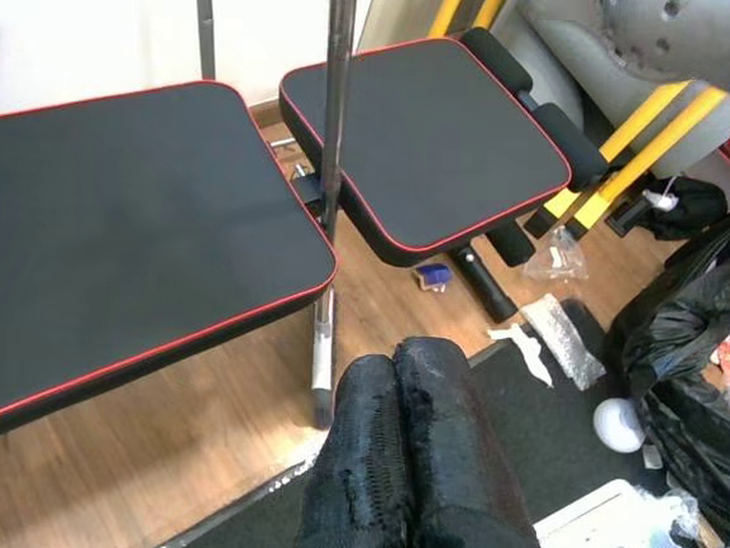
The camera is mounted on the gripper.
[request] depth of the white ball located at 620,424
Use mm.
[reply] 922 mm
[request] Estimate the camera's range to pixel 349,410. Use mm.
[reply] 80 mm
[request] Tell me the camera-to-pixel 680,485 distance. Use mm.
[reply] 913 mm
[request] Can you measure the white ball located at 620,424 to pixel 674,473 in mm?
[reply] 127 mm
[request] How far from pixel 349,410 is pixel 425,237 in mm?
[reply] 451 mm
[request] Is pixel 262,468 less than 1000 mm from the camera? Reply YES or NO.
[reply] YES
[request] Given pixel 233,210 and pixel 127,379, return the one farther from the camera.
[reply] pixel 233,210
